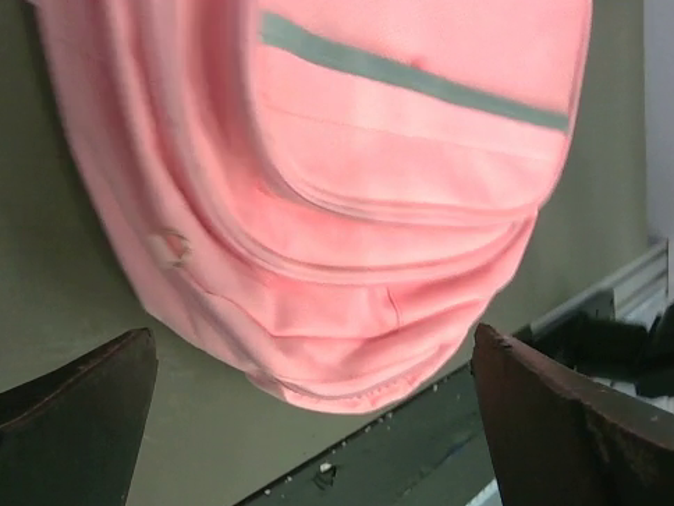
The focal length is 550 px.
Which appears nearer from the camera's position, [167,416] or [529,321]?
[167,416]

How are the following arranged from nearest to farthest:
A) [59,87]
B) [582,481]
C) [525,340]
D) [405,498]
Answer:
[582,481] < [59,87] < [405,498] < [525,340]

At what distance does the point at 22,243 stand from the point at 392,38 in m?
0.170

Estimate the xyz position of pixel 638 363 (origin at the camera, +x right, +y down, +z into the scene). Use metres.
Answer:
(0.270, 0.099, 0.496)

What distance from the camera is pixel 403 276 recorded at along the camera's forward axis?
0.260 metres

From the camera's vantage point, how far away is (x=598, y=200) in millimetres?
615

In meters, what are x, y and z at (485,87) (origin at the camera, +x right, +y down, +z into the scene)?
(0.070, -0.078, 0.264)

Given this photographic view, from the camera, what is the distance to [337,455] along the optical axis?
34.8 cm

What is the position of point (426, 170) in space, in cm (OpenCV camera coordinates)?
(3.8, -3.5, 23.8)

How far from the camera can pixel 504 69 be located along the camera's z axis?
27.1 cm

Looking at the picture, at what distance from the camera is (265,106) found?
0.175 meters

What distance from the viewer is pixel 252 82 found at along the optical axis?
0.168 metres

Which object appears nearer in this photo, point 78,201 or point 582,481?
point 582,481

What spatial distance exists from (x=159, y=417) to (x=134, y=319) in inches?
2.03

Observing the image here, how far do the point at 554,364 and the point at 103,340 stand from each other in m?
0.198

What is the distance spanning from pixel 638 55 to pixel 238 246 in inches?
26.29

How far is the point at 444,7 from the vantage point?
23.6 cm

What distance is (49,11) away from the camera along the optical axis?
191 millimetres

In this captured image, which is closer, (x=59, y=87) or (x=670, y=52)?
(x=59, y=87)

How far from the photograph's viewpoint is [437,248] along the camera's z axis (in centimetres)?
26.9

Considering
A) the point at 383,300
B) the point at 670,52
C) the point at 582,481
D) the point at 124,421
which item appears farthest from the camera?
the point at 670,52

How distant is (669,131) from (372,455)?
62.6cm

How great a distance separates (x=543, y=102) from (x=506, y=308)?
0.775 feet
